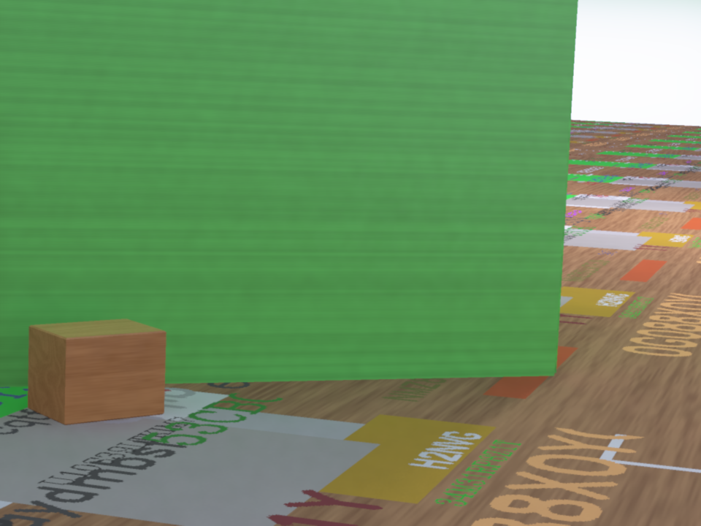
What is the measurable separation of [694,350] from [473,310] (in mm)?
141

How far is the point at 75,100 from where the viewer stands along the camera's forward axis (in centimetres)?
55.5

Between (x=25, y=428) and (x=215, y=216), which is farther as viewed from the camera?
(x=215, y=216)

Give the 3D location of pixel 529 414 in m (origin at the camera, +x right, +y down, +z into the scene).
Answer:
(0.063, 0.054, 0.552)

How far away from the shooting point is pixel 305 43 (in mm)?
578

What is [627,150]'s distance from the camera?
280.8 centimetres

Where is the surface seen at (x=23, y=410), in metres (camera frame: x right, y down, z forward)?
(-0.111, 0.050, 0.524)

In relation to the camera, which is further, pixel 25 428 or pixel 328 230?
pixel 328 230

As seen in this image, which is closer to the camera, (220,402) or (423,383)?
(220,402)

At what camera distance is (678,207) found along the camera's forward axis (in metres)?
1.53

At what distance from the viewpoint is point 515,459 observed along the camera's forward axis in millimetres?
485

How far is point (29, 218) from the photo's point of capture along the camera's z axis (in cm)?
55.6

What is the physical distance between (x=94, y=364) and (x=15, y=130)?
0.10 m

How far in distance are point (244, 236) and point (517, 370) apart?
0.13 meters

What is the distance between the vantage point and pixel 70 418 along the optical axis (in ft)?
1.66

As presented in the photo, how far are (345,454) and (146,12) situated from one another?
7.18 inches

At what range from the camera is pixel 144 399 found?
1.712ft
